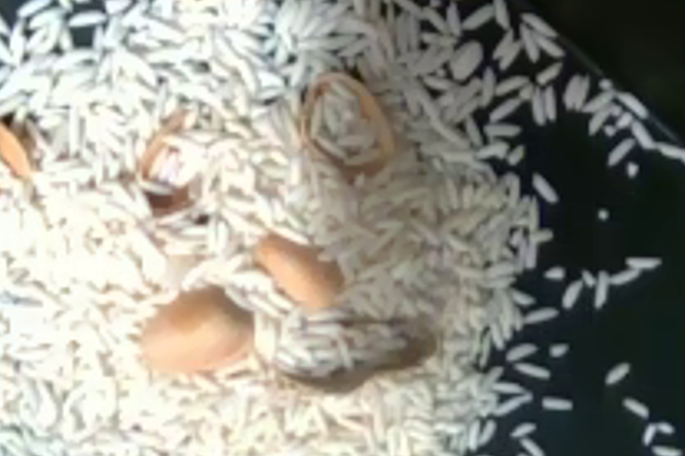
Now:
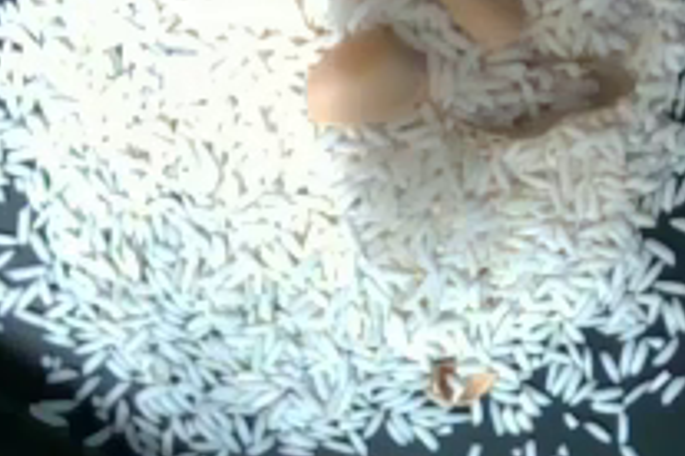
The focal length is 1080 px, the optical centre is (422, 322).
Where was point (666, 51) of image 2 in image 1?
[470, 312]
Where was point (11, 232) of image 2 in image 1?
out of view
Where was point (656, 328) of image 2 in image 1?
out of view
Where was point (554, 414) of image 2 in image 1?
out of view
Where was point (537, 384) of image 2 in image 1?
out of view
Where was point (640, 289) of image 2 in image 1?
out of view
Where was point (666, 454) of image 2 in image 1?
out of view
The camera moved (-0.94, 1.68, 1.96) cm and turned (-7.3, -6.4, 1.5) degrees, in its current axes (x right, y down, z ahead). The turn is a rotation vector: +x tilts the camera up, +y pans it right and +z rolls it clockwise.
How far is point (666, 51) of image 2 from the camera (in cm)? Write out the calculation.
Same point in image 1: (470, 312)
Lens distortion: small
Without the rotation = (470, 312) rotated by (7.3, 6.4, -1.5) degrees = (591, 170)
Parallax in y = 170 - 51 = 119 px
Pixels from centre = 170 - 322 = -152 px
Depth = (focal length · move down - pixels from centre · move ahead) / parallax = (1080 · 1.68 - (-152) · 1.96) / 119 = (1814.4 - (-297.92)) / 119 = 2112.32 / 119 = 17.8 cm
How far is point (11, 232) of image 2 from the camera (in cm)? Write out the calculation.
Same point in image 1: out of view, so can't triangulate
Estimated depth ≈ 18.1 cm
